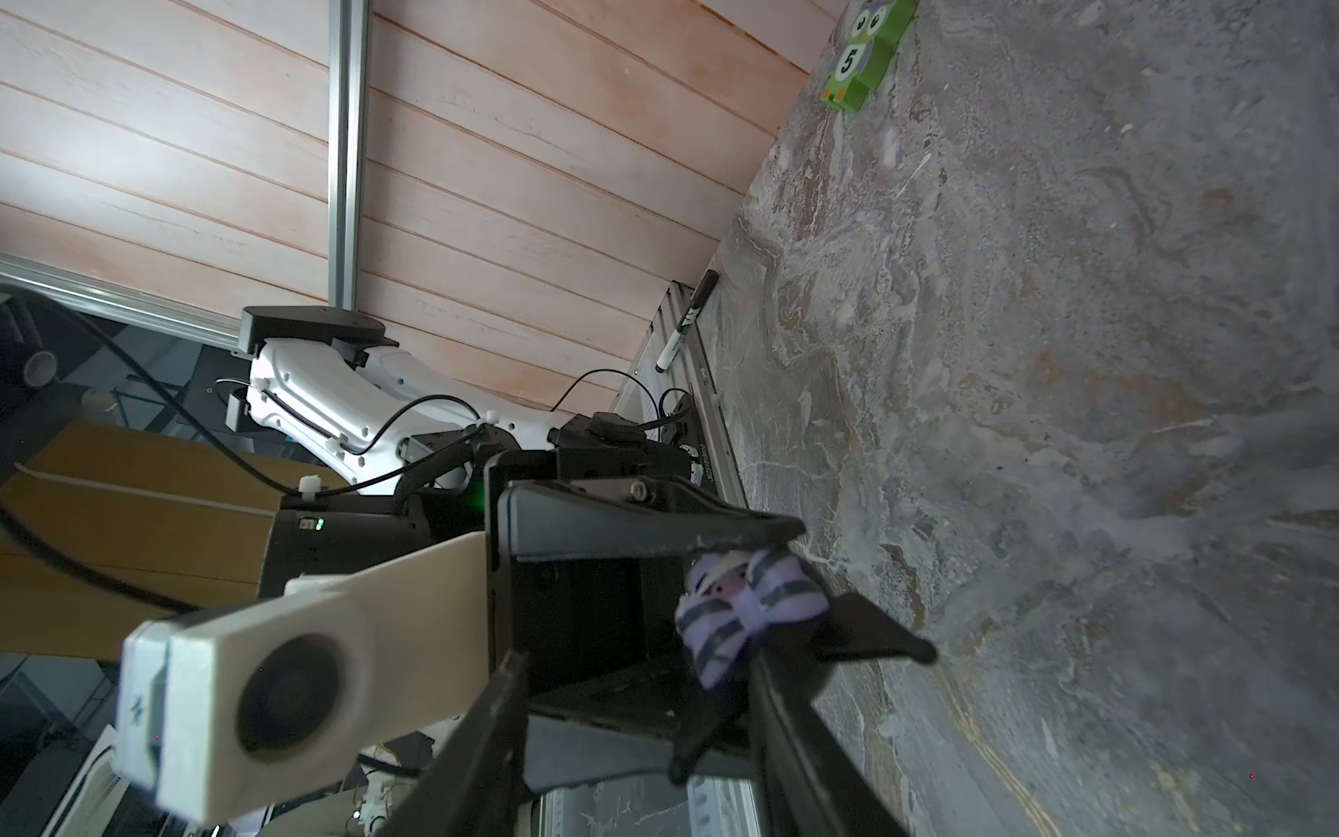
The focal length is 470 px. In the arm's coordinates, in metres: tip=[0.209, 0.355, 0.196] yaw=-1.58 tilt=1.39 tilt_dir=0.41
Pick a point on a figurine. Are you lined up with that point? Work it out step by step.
Figurine: pixel (747, 617)
Where the gripper would land if it went straight down: (1148, 733)
Error right in the image ≈ 0.017 m (as if seen from straight overhead; perspective puts the point's pixel left of the landing spot)
Error up in the image ≈ 0.009 m
Image right, in the arm's axes = (cos(yaw), sin(yaw)) = (cos(-1.58), sin(-1.58)) = (-0.009, -1.000)
Image up, in the arm's axes = (-sin(yaw), cos(yaw)) = (1.000, -0.009)
Move = error right × image right + error up × image up = 0.017 × (-0.009, -1.000) + 0.009 × (1.000, -0.009) = (0.009, -0.017) m
Target = tip + move = (0.209, 0.355) + (0.009, -0.017) = (0.218, 0.338) m
Length of the move = √(0.009² + (-0.017)²) = 0.019 m
Lined up (within 0.02 m)? 0.019 < 0.02, so yes
